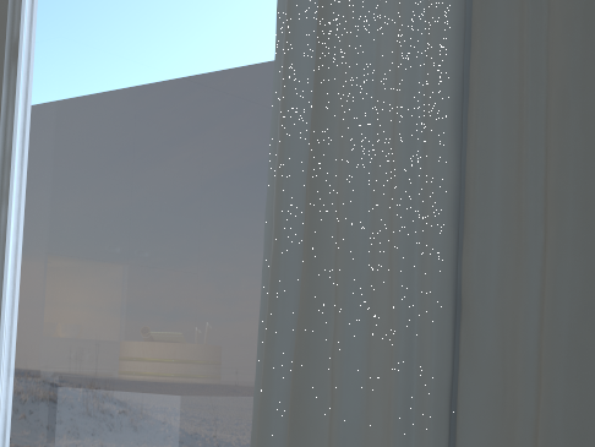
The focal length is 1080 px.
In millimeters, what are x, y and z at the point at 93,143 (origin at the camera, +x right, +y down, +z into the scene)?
(-449, -176, 2357)

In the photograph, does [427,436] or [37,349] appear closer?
[427,436]

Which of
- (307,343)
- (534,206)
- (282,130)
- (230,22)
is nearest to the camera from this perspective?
(534,206)

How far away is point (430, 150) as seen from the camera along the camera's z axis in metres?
1.64

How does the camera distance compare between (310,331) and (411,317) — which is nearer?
(411,317)

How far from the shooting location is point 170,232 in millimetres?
2192

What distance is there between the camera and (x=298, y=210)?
1.83 meters

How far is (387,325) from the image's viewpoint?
5.37 ft

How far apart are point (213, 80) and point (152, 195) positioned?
27cm

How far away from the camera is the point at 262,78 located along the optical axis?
210 centimetres

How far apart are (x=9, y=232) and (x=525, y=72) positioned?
4.42ft

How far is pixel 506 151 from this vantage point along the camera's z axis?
1.62m

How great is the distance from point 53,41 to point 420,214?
3.92 feet

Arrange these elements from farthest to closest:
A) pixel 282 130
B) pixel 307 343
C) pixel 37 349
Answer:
1. pixel 37 349
2. pixel 282 130
3. pixel 307 343

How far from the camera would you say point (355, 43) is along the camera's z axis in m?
1.76

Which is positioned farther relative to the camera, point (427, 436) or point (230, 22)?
point (230, 22)

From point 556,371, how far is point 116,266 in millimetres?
1066

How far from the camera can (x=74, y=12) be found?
2449 millimetres

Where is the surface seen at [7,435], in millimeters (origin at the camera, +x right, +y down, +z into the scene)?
(-654, 480, 2400)

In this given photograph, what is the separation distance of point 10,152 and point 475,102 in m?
1.27

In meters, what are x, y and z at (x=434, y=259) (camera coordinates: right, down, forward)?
(0.20, 0.05, 1.61)

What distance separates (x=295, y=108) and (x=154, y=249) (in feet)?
1.73

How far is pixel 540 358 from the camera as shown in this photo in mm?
1533
